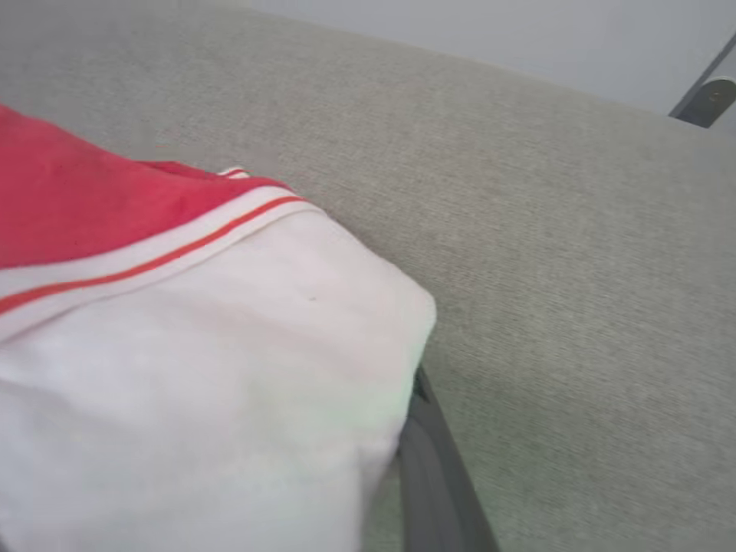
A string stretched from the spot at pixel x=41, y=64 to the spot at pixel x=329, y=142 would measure 23.6 centimeters.
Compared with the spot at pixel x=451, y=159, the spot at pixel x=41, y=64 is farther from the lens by 5.0 centimeters.
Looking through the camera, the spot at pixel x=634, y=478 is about 15.5 centimeters away.
